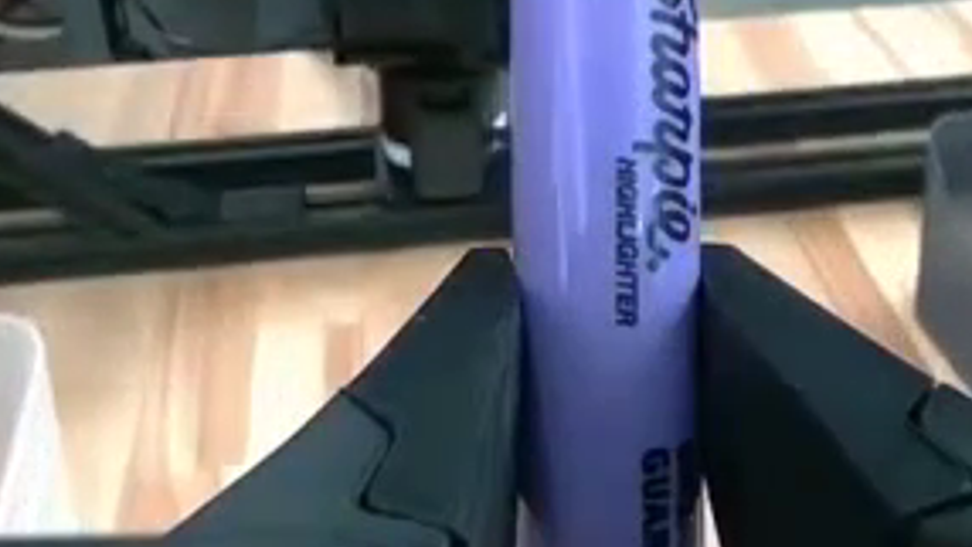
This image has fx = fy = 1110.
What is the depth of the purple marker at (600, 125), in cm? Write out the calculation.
Real size ≈ 1.6 cm
Endpoints: (511, 126), (698, 125)
Size in the image = √((698 - 511)² + (126 - 125)²) = 187 px
Depth = focal length × real size / size in the image = 1110 × 1.6 / 187 = 9.5 cm
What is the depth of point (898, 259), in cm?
48.9
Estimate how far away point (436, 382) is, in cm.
7.6
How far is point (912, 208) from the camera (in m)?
0.519
